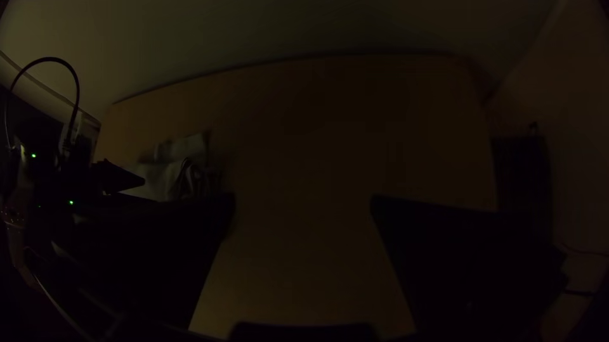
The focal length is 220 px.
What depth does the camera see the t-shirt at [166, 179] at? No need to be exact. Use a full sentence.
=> The estimated depth of the t-shirt at [166, 179] from the camera is 38 centimeters.
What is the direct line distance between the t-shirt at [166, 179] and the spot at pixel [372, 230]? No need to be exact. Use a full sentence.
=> In the real scene, the t-shirt at [166, 179] and the spot at pixel [372, 230] are separated by 40 centimeters, point to point.
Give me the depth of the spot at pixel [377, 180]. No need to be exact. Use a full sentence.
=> The estimated depth of the spot at pixel [377, 180] from the camera is 34 centimeters.
